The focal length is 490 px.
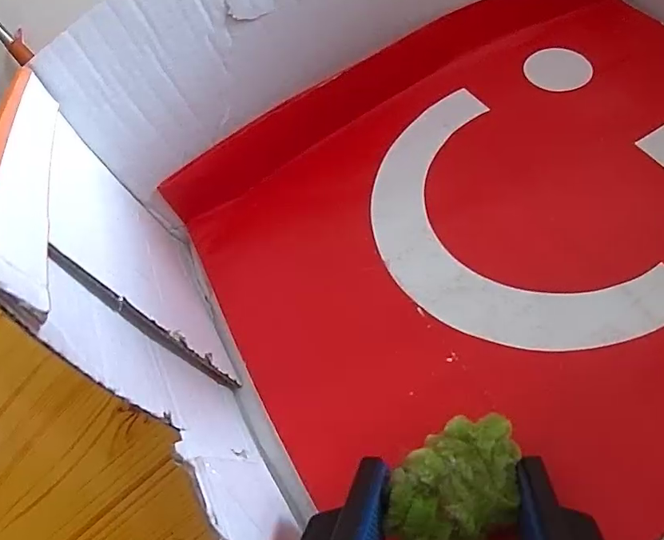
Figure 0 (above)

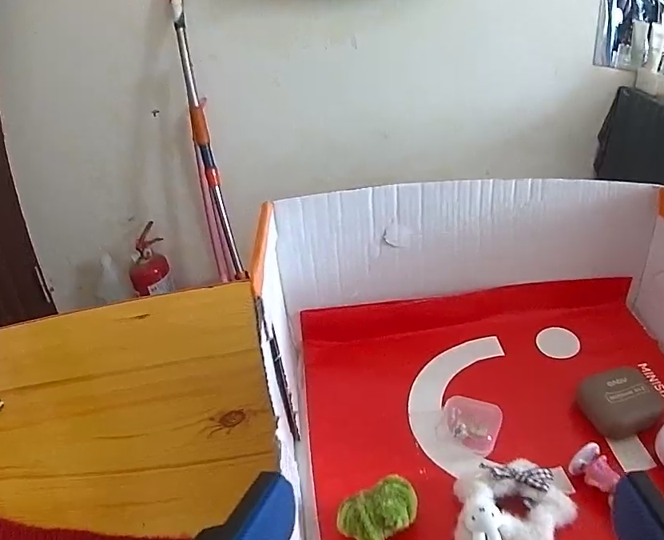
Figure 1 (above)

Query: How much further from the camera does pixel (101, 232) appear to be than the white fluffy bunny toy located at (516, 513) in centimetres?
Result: 118.6 cm
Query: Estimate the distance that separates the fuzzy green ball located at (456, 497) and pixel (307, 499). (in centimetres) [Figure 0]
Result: 6.2 cm
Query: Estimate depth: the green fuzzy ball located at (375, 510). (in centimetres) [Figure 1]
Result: 19.3 cm
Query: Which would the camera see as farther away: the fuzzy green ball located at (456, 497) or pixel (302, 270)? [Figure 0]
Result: pixel (302, 270)
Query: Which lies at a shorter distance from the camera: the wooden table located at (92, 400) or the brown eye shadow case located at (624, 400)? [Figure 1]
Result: the brown eye shadow case
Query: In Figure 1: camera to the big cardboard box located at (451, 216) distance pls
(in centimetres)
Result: 30.2 cm
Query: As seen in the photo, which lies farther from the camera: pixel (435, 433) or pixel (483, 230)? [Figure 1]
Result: pixel (483, 230)
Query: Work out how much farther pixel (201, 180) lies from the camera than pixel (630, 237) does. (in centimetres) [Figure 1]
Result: 98.5 cm
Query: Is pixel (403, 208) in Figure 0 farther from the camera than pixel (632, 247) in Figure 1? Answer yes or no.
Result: no
